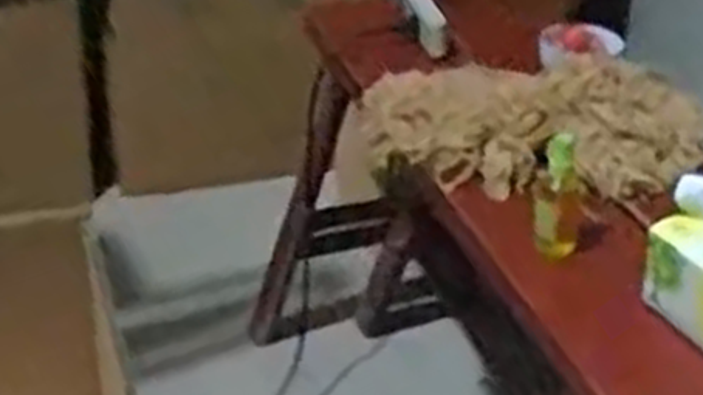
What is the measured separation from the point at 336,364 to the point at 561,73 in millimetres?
606

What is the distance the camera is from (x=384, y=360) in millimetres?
1782

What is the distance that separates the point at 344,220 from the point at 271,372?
0.23m

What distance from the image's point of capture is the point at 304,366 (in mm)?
1791

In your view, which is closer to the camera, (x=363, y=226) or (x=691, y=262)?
(x=691, y=262)

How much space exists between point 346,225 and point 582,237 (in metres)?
0.65

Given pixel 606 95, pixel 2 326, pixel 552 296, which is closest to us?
pixel 2 326

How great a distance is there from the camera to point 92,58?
1.52 m

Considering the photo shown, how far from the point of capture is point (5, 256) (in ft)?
3.03

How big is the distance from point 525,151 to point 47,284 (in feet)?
1.89

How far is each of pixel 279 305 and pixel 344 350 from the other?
6.17 inches

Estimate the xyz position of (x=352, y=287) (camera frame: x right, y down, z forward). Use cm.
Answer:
(0.3, 13.5, 190.3)

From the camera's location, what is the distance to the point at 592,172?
4.253 ft

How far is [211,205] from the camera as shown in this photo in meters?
1.88

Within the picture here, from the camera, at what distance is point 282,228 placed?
1.81 m

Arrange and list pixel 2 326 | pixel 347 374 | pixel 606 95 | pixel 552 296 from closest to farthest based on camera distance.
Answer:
pixel 2 326 → pixel 552 296 → pixel 606 95 → pixel 347 374

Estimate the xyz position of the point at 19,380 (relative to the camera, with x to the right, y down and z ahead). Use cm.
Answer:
(-24.7, 13.7, 99.2)

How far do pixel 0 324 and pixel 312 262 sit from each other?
2.981 ft

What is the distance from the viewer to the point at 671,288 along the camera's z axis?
1063mm

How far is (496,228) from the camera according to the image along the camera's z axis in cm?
126.2

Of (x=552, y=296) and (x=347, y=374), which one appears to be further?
(x=347, y=374)

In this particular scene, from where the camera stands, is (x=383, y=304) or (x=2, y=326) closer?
(x=2, y=326)

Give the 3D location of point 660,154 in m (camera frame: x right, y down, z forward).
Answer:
(0.337, -0.046, 1.327)
